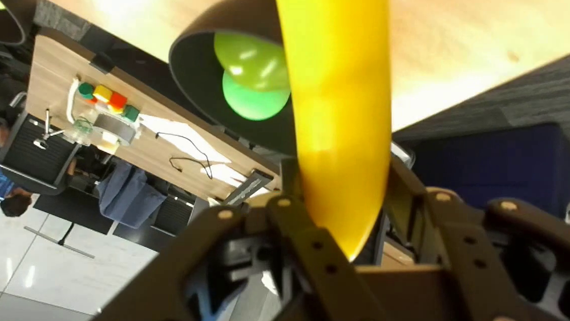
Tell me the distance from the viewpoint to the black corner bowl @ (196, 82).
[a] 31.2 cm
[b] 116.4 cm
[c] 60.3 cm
a
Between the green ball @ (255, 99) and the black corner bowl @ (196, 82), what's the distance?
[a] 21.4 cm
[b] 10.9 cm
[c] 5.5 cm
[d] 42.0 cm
c
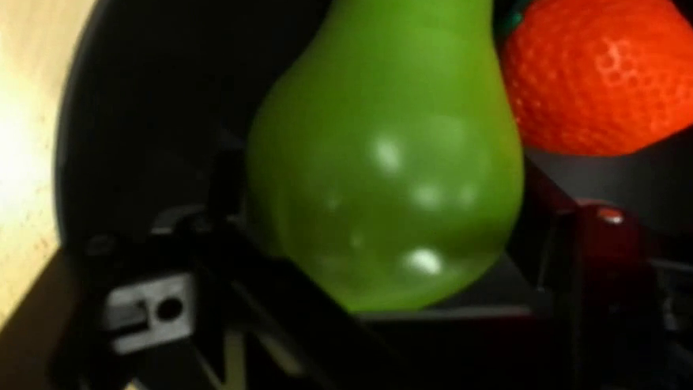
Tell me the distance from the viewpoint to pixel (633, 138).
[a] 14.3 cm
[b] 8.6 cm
a
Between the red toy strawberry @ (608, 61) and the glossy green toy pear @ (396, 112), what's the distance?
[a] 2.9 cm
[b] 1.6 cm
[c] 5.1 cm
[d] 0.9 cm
c
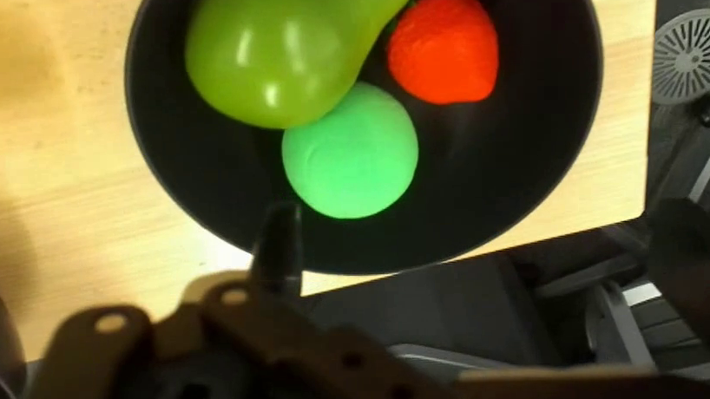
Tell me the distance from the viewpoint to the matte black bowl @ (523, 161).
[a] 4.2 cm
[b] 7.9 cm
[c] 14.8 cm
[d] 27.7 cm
d
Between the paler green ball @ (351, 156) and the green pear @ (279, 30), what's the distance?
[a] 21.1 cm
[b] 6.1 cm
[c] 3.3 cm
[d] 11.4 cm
b
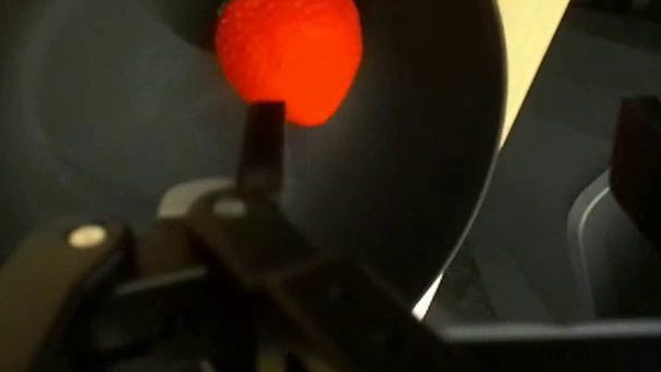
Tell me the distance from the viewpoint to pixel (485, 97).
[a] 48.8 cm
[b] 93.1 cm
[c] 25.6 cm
c
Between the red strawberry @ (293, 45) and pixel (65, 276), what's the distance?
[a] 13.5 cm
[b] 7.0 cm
a
